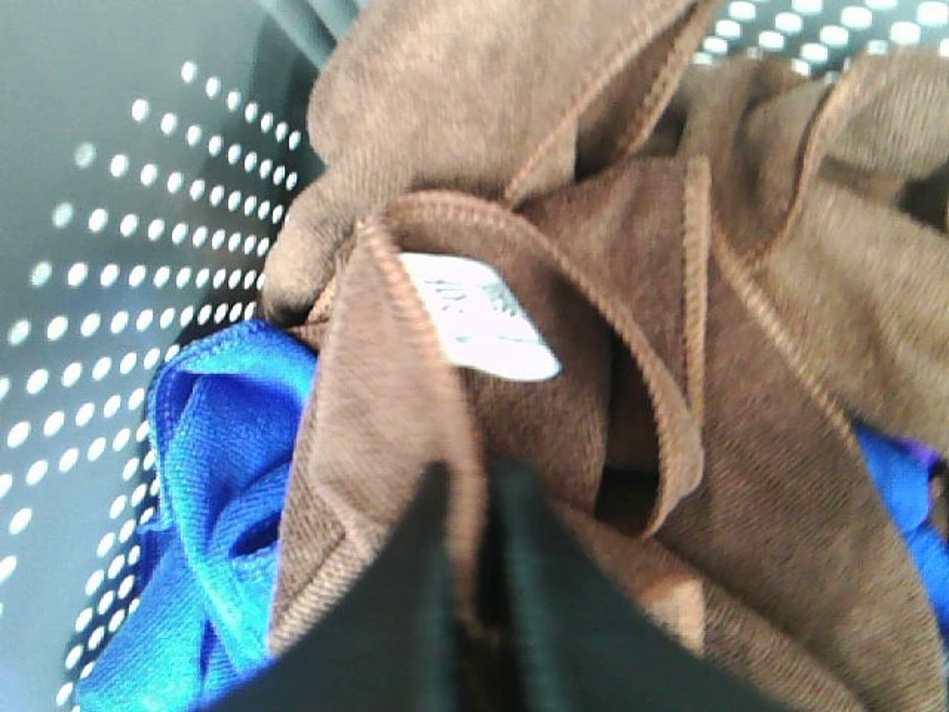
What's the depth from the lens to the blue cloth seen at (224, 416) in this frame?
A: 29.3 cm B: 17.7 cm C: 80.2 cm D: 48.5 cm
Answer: B
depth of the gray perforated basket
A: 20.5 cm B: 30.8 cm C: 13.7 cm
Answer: C
